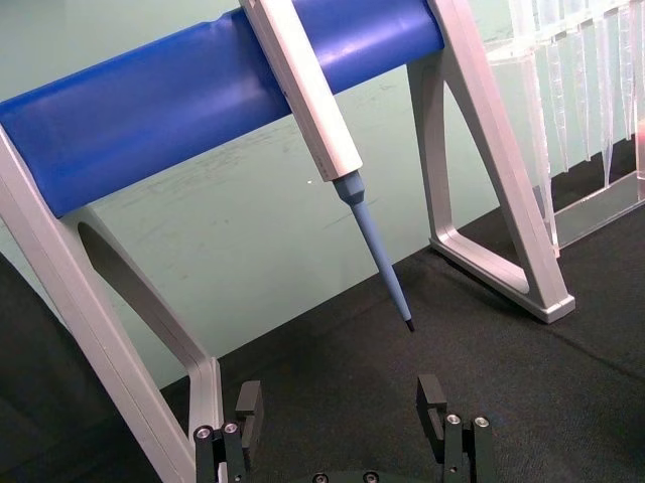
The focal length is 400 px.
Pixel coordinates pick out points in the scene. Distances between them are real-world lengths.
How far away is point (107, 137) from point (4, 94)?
428 millimetres

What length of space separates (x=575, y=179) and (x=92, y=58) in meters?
0.631

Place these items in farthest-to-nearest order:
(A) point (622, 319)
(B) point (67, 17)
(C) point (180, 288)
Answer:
1. (C) point (180, 288)
2. (B) point (67, 17)
3. (A) point (622, 319)

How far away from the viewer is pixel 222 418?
0.342 meters

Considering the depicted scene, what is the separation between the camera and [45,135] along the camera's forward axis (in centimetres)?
22.4

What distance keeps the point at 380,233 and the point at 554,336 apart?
1.673 ft

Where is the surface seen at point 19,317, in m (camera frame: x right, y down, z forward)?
(-0.422, 0.114, 0.545)

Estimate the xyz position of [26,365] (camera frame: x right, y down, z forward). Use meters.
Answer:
(-0.415, 0.182, 0.549)

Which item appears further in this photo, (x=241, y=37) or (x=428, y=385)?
(x=241, y=37)

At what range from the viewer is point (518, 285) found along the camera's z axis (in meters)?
0.327

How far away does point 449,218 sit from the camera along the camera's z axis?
0.424m

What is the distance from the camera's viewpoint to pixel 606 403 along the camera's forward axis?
234 millimetres

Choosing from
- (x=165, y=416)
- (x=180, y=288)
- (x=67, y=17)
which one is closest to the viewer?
(x=165, y=416)

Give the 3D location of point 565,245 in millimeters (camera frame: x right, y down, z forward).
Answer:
(220, 9, 359)

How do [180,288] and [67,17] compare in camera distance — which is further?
[180,288]

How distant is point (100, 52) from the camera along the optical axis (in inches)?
21.25

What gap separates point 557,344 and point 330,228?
50.6 centimetres

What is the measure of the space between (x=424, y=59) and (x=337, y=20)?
0.086m

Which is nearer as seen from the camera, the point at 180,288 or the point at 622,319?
the point at 622,319

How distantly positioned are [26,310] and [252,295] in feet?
1.114

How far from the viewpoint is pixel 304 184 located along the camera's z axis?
708 millimetres

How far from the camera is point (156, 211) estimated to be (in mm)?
633

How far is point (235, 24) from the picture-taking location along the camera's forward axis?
9.07 inches
